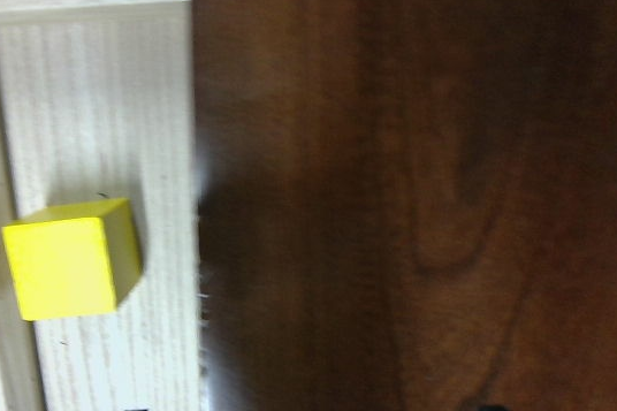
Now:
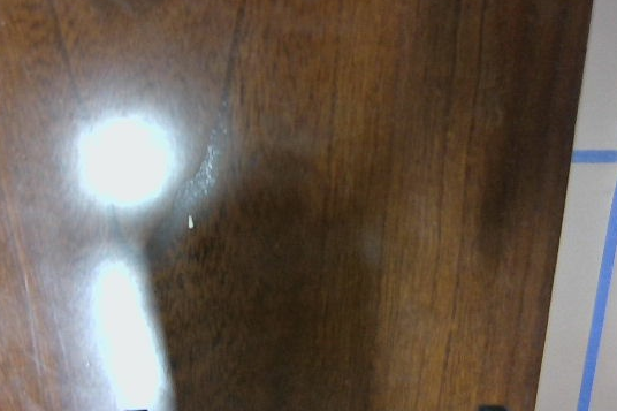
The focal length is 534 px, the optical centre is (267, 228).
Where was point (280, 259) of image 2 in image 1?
out of view
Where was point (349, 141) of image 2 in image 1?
[601, 366]
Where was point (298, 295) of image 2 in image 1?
out of view
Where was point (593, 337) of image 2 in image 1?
out of view
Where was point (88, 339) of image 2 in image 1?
out of view
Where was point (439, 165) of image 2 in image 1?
out of view
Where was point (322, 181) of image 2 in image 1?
[577, 395]
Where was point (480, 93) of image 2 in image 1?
out of view
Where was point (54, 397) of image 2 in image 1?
out of view
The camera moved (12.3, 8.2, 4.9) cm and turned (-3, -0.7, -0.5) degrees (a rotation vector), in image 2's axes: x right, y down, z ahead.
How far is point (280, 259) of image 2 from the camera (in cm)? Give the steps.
Same point in image 1: out of view, so can't triangulate
Estimated depth ≈ 20.4 cm
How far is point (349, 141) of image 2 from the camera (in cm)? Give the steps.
Same point in image 1: (601, 366)
Lens distortion: small
With the camera's turn undone = (601, 366) rotated by (3, 0.7, 0.5) degrees = (605, 340)
Parallax in x = 605 − 349 = 256 px
Pixels from centre = 605 − 267 = 338 px
Depth = (focal length × move right − pixels from centre × move ahead) ÷ parallax = (534 × 12.3 − 338 × 4.9) ÷ 256 = (6568.2 − 1656.2) ÷ 256 = 4912 ÷ 256 = 19.2 cm
